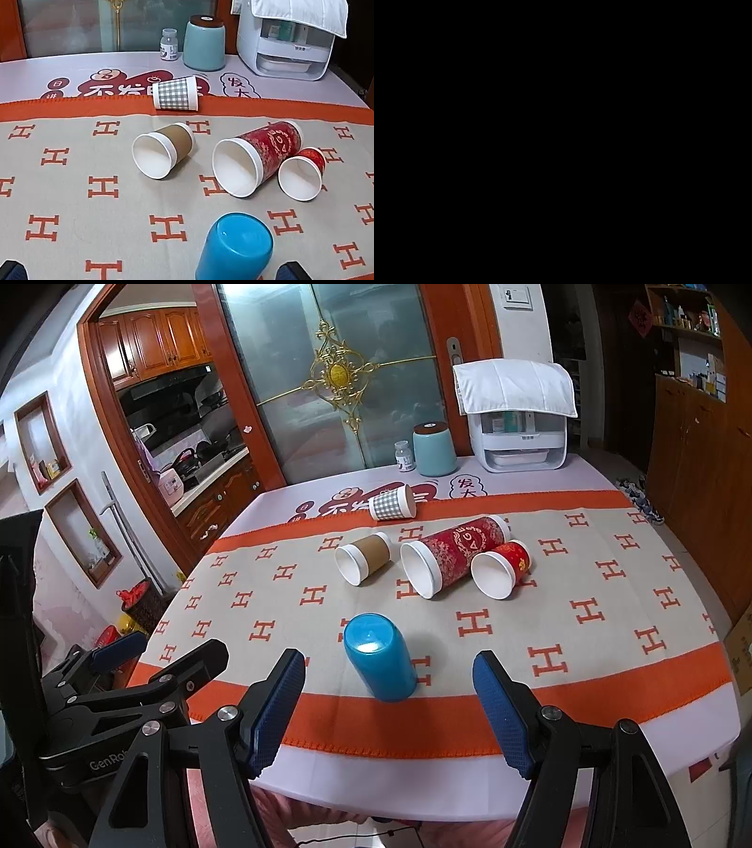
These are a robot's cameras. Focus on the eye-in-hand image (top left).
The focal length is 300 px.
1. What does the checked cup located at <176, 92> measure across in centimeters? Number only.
6.3
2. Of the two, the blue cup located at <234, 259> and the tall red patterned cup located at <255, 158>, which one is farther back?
tall red patterned cup
